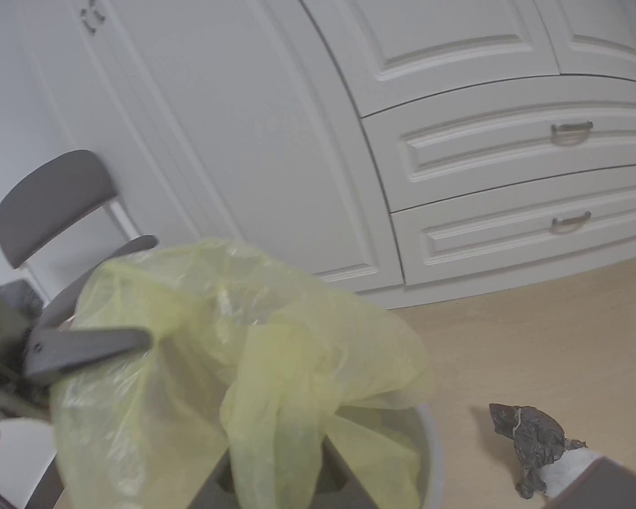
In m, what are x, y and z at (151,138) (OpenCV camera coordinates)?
(-0.381, -0.294, 0.437)

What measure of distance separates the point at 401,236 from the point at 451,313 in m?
0.23

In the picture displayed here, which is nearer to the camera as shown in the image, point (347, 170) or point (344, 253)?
point (347, 170)

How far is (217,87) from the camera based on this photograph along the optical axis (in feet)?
1.22

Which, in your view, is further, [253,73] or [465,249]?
[465,249]

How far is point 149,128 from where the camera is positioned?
42.4 centimetres

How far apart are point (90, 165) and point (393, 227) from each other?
2.648ft

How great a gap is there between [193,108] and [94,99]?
0.35 meters

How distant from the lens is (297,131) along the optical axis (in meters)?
0.40

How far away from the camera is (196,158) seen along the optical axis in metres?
0.46

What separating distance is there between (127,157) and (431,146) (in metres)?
0.70

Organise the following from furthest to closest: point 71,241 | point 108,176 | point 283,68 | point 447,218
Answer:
1. point 71,241
2. point 108,176
3. point 447,218
4. point 283,68

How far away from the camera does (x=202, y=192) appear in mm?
500

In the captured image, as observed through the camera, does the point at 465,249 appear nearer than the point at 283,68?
No

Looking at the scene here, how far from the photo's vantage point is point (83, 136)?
438 millimetres

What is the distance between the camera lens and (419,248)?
19.00 inches

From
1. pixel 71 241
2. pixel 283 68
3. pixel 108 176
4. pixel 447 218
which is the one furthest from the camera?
pixel 71 241

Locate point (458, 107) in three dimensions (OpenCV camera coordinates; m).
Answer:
(0.238, -0.243, 0.330)

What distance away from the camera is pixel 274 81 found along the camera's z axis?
1.180ft

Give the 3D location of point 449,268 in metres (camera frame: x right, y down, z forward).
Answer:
(0.295, 0.026, 0.493)

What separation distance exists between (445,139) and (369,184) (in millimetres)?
158

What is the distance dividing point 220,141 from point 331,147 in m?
0.23

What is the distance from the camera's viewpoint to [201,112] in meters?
0.40
